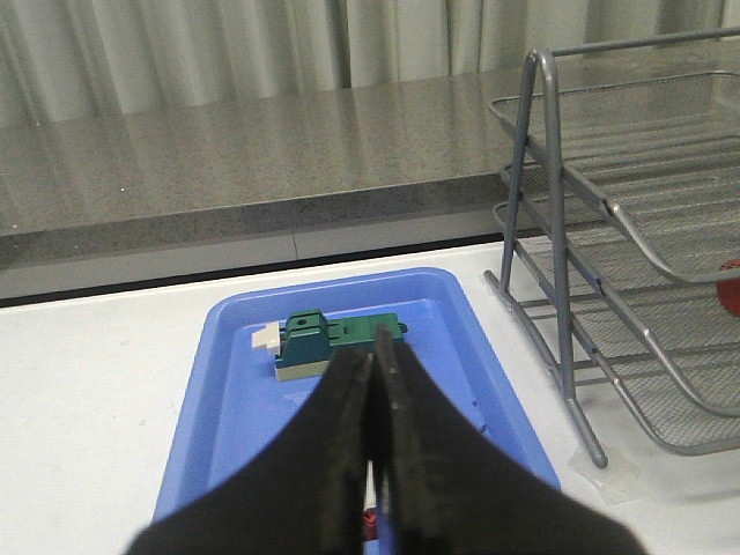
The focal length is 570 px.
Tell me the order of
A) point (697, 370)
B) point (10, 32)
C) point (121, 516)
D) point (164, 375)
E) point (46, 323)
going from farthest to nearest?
1. point (10, 32)
2. point (46, 323)
3. point (164, 375)
4. point (697, 370)
5. point (121, 516)

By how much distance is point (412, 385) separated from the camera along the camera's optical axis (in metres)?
0.097

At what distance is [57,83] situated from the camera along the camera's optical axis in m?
1.176

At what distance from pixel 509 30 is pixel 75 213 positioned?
0.983m

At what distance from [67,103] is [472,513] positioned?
1342mm

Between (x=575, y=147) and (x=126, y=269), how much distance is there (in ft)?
1.768

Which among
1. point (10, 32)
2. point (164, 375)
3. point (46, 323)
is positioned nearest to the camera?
point (164, 375)

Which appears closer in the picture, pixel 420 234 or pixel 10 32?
pixel 420 234

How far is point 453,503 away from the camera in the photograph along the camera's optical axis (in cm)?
6.4

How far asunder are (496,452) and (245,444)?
1.378 feet

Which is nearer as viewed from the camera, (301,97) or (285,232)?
(285,232)

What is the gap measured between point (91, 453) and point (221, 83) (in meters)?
0.939

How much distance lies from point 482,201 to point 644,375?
30.4 centimetres

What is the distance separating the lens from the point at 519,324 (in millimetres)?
573

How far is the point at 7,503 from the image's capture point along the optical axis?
1.431 ft

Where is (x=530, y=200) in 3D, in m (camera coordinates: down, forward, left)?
(-0.045, 0.500, -0.140)

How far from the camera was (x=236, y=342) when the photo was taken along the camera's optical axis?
1.917 feet

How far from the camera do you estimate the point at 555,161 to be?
0.407 m

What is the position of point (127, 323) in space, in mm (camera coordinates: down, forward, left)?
(81, 646, 276)

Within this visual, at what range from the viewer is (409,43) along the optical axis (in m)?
1.214

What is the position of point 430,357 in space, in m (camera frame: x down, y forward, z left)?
(0.100, 0.533, -0.056)

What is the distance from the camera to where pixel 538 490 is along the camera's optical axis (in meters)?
0.068

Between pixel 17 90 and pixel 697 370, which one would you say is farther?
pixel 17 90
